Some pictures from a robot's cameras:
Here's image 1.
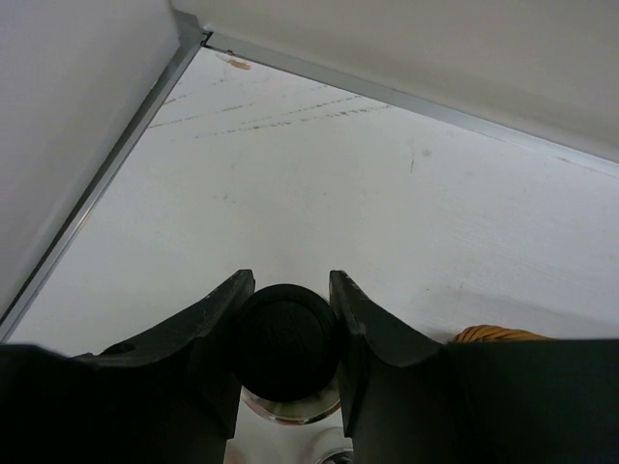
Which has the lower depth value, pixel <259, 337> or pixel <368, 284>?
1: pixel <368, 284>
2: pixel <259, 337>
2
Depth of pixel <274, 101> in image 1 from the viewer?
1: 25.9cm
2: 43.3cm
2
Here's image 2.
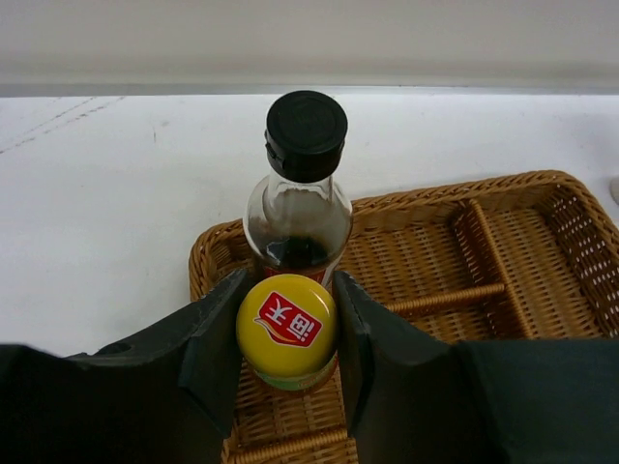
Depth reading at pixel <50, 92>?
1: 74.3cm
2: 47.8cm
2
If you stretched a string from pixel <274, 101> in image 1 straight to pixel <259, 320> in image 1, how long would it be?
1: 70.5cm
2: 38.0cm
2
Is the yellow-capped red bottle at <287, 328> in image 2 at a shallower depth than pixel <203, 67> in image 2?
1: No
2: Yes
2
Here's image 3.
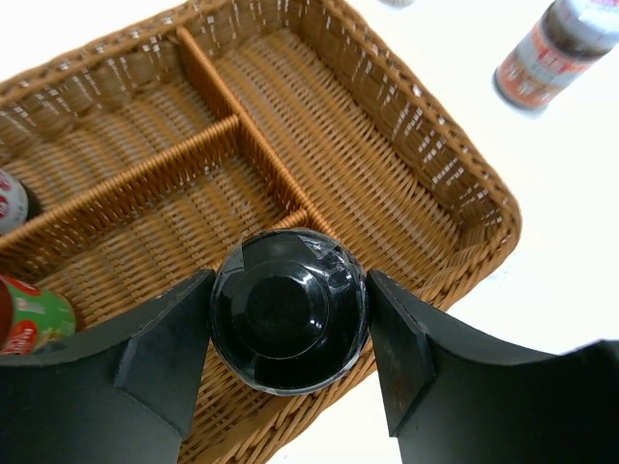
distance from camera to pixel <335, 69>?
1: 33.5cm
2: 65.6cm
1
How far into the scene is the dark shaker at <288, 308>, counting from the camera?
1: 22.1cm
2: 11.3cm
2
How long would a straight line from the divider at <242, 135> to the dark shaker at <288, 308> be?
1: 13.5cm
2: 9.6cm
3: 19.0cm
3
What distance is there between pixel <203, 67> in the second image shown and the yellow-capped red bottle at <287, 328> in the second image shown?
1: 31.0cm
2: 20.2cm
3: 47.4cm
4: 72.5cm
3
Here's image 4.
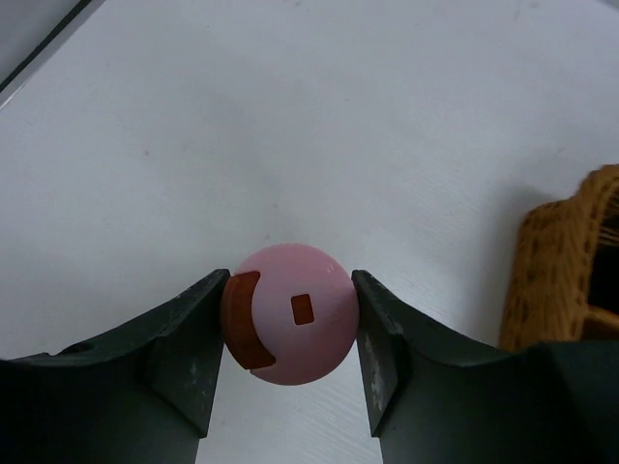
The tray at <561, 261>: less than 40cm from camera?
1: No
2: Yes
2
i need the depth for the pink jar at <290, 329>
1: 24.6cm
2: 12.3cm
2
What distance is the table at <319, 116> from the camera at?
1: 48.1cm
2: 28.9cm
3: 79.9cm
2
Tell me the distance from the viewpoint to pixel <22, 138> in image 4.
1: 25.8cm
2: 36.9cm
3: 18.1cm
1
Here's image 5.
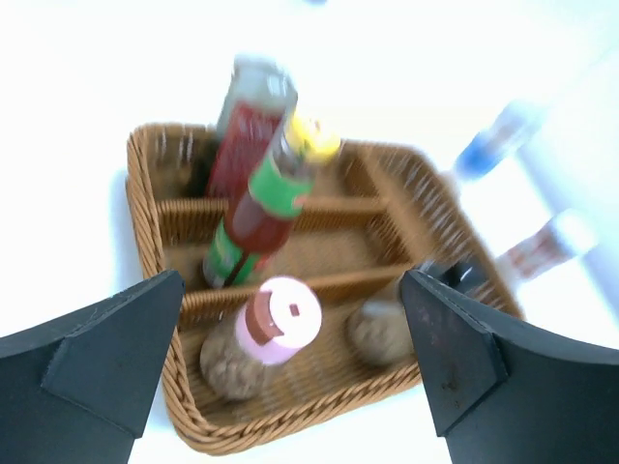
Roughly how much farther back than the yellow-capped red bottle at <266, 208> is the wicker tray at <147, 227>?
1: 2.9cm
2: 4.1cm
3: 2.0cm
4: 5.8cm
2
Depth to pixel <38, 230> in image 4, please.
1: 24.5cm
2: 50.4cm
1
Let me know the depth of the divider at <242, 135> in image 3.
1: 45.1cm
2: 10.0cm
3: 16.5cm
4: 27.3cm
4
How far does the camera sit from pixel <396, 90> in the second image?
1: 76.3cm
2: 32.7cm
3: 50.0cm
3
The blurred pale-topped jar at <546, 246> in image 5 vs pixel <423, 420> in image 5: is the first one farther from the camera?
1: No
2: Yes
2
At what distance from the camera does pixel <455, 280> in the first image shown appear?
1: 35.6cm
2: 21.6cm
1
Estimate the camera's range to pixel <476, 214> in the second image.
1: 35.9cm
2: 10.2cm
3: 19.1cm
1
